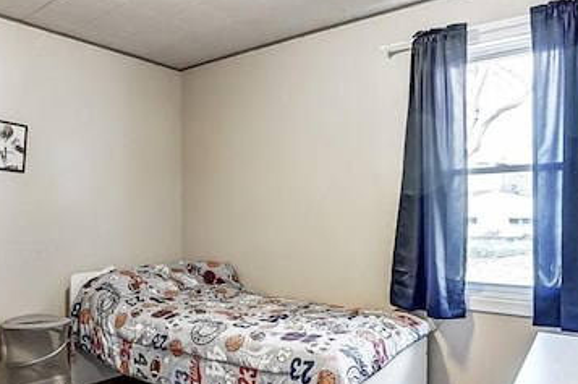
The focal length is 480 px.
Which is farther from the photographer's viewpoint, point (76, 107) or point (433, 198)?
point (76, 107)

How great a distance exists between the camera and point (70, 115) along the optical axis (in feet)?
11.0

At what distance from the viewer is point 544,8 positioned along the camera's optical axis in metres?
2.48

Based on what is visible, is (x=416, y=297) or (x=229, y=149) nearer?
(x=416, y=297)

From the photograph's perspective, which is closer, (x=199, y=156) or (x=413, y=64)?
(x=413, y=64)

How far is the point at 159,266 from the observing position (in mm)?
3597

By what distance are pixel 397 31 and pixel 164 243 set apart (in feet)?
7.99

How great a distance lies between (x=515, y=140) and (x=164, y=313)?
221 cm

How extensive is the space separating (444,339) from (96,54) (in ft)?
10.2

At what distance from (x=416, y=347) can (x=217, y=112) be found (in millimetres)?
2372

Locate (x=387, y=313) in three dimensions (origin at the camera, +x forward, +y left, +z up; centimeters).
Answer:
(281, -57, -72)

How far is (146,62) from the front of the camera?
3.91 m

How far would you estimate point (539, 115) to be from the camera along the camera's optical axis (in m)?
2.46

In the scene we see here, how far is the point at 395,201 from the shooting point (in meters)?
2.99

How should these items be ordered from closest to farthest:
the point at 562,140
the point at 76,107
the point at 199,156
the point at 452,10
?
the point at 562,140 < the point at 452,10 < the point at 76,107 < the point at 199,156

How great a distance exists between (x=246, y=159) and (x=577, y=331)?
2.39 metres

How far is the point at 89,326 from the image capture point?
9.84ft

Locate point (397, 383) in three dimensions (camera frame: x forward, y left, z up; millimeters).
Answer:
(2433, -549, -978)

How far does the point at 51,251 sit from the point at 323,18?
241 cm

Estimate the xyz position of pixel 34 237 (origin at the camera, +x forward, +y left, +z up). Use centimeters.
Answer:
(311, 171, -31)

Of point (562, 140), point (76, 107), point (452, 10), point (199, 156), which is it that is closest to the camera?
point (562, 140)

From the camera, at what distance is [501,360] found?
2622mm

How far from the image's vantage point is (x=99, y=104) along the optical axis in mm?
3534
